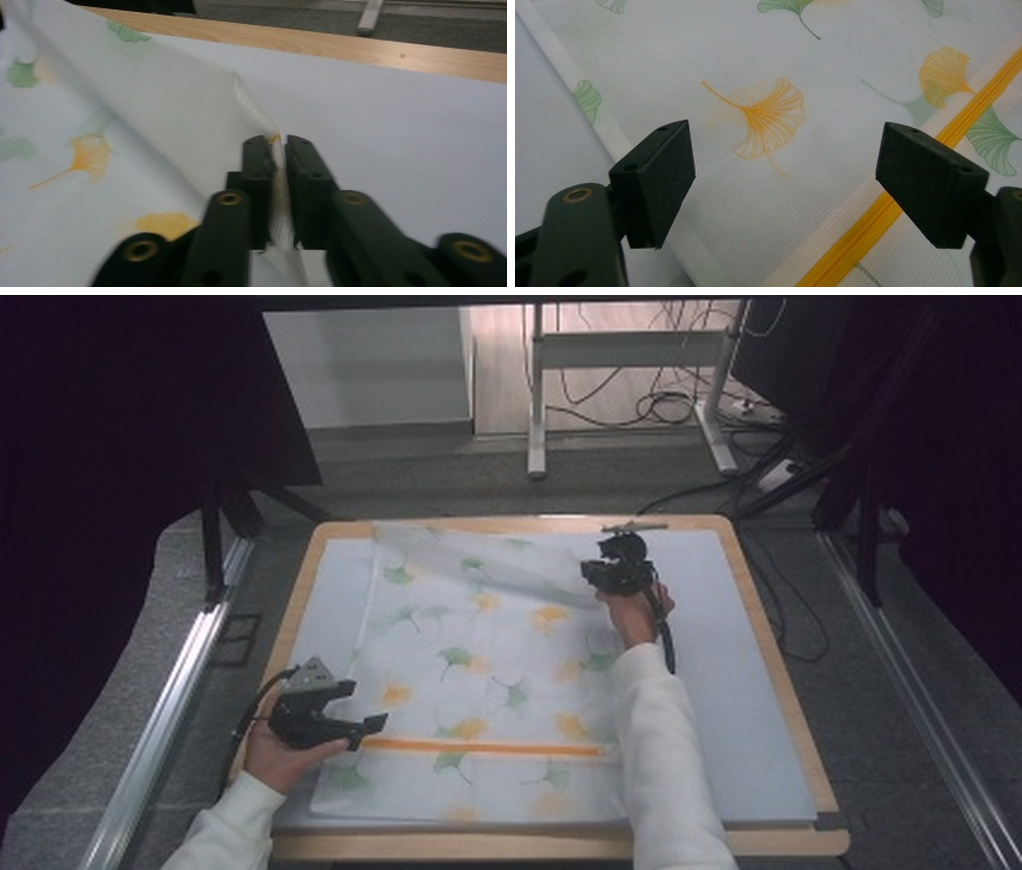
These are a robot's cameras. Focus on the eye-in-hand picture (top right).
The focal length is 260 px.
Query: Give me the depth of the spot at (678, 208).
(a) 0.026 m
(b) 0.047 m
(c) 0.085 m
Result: (c)
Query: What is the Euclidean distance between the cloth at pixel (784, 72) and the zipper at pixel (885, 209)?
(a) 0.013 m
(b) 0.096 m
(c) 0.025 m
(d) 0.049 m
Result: (b)
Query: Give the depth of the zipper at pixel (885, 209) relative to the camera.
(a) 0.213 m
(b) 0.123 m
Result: (b)
